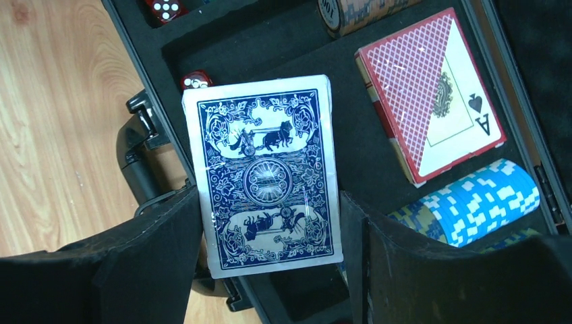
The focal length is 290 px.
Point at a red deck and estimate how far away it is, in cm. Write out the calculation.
Position in the image: (432, 94)
Endpoints: (401, 29), (461, 161)
Span in pixels = √((461 - 401)² + (161 - 29)²) = 145 px
True span ≈ 8.9 cm
Depth = focal length · true span / span in pixels = 290 · 8.9 / 145 = 17.8 cm
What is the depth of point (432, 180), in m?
0.187
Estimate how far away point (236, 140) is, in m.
0.128
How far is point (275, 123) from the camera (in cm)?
12.8
